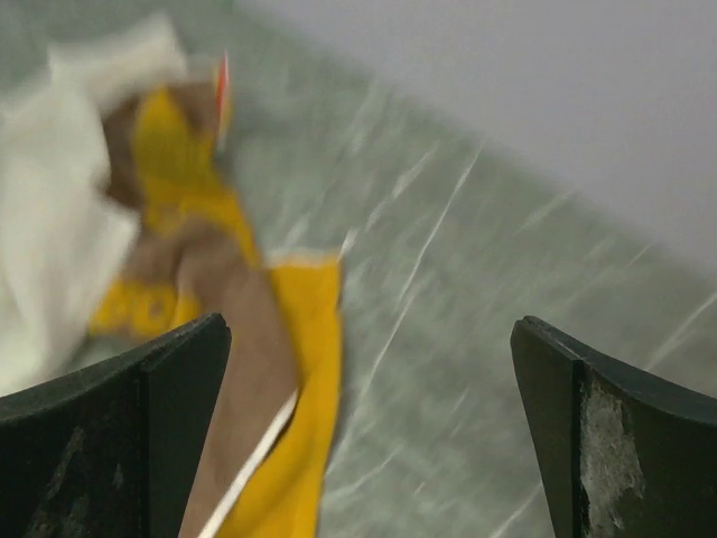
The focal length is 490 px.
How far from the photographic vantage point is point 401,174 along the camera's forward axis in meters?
0.429

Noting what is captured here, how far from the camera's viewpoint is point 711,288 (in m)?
0.391

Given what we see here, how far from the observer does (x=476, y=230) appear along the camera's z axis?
1.330 ft

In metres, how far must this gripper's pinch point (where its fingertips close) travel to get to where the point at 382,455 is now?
0.200

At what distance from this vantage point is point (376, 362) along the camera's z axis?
0.348 metres

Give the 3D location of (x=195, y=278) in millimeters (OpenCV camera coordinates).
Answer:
(-111, 6, 340)

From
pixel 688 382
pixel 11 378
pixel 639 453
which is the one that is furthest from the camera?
pixel 688 382

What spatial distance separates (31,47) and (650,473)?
0.590m

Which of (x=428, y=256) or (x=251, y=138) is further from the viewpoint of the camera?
(x=251, y=138)

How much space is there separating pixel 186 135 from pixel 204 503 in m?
0.259

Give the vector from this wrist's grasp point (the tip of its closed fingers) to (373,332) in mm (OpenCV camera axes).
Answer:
(8, 29, 210)

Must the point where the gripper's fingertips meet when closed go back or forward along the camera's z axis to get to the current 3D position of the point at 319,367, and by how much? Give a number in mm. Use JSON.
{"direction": "forward", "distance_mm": 184}

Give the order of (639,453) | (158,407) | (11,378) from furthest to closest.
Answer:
(11,378), (158,407), (639,453)

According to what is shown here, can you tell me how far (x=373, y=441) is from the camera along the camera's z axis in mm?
323

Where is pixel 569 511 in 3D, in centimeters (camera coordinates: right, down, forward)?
(4.5, 5.2, 10.1)

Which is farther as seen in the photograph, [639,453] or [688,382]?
[688,382]

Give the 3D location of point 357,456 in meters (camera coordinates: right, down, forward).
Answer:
(0.000, 0.122, 0.318)

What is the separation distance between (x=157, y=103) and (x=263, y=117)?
10.2 cm

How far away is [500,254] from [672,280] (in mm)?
149

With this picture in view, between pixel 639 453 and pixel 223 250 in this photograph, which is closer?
pixel 639 453

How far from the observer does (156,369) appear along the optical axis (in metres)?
0.107

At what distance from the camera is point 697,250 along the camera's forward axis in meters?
0.389

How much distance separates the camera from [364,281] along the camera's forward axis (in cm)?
37.8

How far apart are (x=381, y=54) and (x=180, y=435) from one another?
0.422 metres

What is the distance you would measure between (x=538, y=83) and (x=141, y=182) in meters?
0.318

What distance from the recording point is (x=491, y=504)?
307mm

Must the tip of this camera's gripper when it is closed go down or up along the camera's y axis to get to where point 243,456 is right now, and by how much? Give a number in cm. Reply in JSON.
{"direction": "down", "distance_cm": 9.4}
